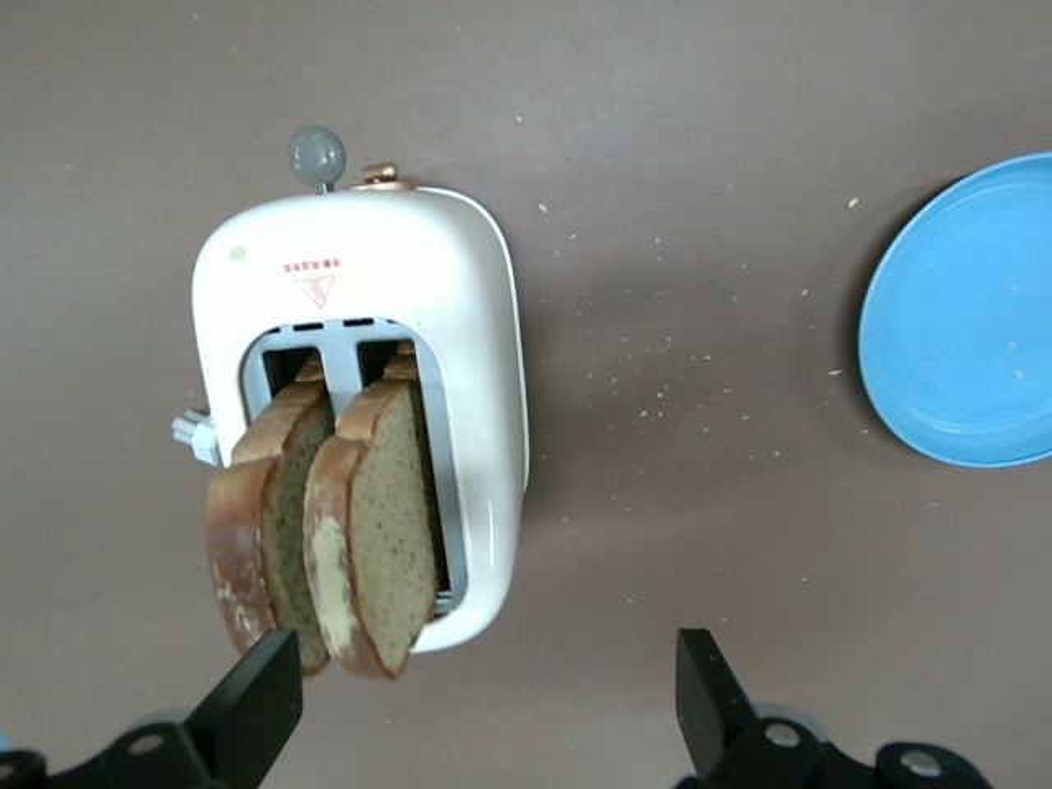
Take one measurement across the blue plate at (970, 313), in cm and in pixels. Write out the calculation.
Real span ≈ 18.3 cm
Opposite edges: (955, 184), (955, 464)
Span in the image = 464 − 184 = 280 px
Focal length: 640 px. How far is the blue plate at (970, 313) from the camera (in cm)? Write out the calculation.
Distance = focal length × real span ÷ span in the image = 640 × 18.3 ÷ 280 = 41.8 cm
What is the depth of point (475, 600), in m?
0.304
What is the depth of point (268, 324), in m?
0.266
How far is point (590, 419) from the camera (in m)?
0.447
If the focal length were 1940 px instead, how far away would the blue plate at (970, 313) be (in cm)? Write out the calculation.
Distance = focal length × real span ÷ span in the image = 1940 × 18.3 ÷ 280 = 126.8 cm
